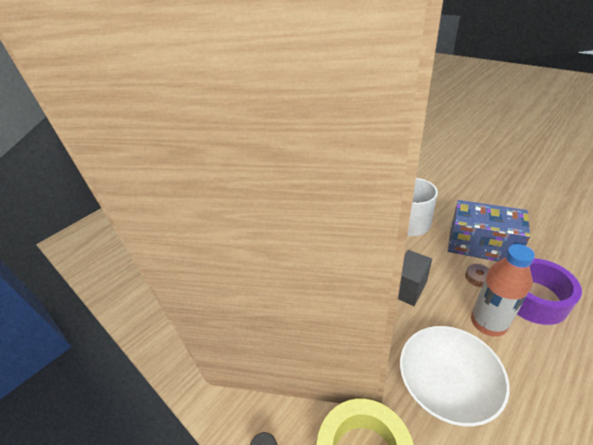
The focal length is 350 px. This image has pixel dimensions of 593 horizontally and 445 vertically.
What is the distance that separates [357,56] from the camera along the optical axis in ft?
0.620

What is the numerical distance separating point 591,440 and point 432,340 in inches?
8.19

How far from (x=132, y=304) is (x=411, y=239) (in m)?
0.559

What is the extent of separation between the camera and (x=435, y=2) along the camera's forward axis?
17.0 cm

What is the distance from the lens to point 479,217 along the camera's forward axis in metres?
0.642

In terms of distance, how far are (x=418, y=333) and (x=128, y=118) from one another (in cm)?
46.9

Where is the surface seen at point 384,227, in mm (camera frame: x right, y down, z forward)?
(66, 4, 266)

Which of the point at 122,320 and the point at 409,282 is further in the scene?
the point at 122,320

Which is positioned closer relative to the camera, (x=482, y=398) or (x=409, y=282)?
(x=482, y=398)

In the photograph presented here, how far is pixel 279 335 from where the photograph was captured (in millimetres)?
401

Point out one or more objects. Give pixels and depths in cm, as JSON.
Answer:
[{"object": "block", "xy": [413, 276], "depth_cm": 57.1}, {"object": "bottle", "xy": [503, 291], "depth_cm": 48.5}, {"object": "box", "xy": [487, 230], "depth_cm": 62.1}]

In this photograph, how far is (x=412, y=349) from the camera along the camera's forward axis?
521 millimetres

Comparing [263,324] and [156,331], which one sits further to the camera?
[156,331]

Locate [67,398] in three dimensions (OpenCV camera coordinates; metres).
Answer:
(-0.958, 0.733, 1.482)

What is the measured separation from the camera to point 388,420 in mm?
434

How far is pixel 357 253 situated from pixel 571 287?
0.468 meters

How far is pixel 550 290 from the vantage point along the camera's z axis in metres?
0.601

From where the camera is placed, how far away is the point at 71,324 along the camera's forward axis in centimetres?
176.3
